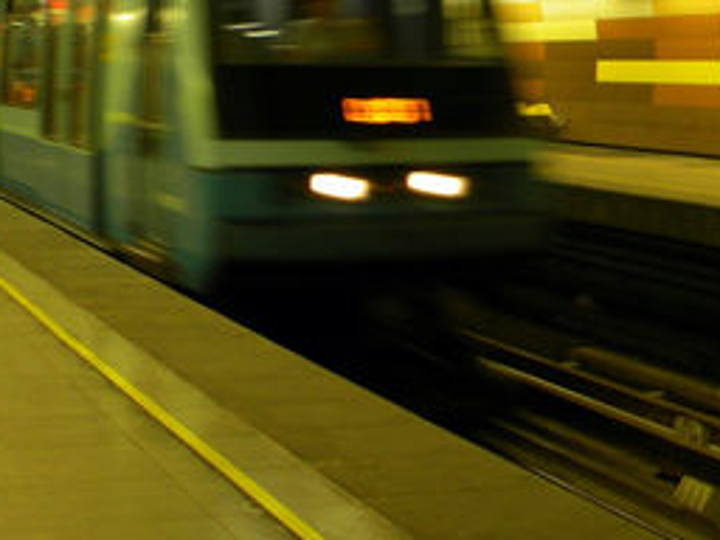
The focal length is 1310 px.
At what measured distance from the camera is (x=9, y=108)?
1207 centimetres

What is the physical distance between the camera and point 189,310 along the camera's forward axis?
731 centimetres

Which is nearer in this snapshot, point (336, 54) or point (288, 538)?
point (288, 538)

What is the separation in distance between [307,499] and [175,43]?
396 cm

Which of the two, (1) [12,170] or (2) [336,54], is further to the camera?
(1) [12,170]

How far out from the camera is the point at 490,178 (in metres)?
7.71

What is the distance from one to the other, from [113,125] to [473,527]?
17.3 ft

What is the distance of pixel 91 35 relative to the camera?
9308mm

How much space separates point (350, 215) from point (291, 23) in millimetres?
1173

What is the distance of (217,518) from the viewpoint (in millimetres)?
4190

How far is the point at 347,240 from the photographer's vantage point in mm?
7288

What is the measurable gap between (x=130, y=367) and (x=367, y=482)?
184 cm

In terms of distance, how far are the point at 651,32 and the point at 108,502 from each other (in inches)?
556

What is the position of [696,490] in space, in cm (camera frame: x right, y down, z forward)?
(150, 98, 622)

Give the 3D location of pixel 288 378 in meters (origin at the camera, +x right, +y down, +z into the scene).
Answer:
(-0.32, 0.48, 5.92)

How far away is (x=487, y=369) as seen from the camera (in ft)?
26.7

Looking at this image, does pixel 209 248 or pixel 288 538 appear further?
pixel 209 248

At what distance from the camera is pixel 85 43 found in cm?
948

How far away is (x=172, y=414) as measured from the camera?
5.29m

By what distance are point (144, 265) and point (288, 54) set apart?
1.97 metres

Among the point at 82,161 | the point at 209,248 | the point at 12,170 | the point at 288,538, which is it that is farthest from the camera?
the point at 12,170

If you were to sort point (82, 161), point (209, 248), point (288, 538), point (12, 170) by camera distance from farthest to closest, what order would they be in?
point (12, 170), point (82, 161), point (209, 248), point (288, 538)

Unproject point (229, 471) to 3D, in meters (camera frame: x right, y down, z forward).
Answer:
(-0.46, 0.69, 4.62)
